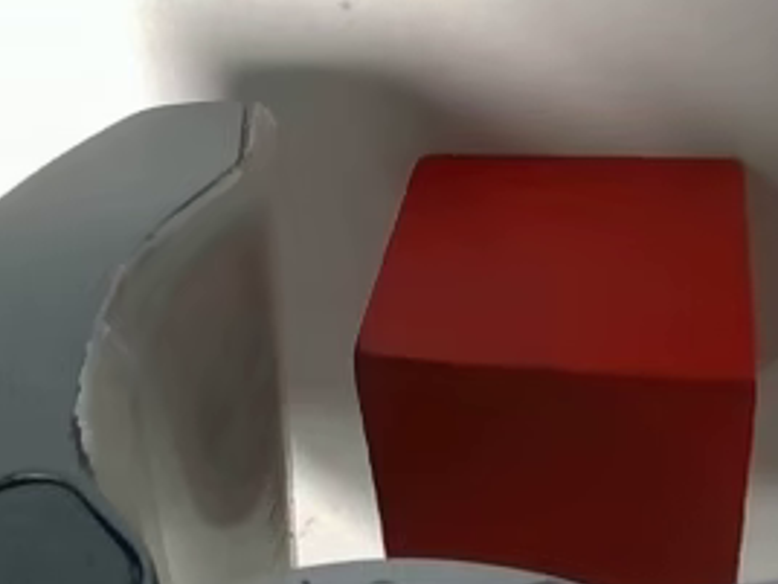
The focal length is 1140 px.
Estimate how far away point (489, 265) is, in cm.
12.9
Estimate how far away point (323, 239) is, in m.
0.167
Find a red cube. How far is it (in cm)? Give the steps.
Pixel: (553, 341)
Edges: (358, 373), (753, 373)
Size in pixels = 753 - 358 = 395 px
Actual size ≈ 3.9 cm
Depth = focal length × actual size / size in pixels = 1140 × 3.9 / 395 = 11.3 cm
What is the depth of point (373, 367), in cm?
12.1
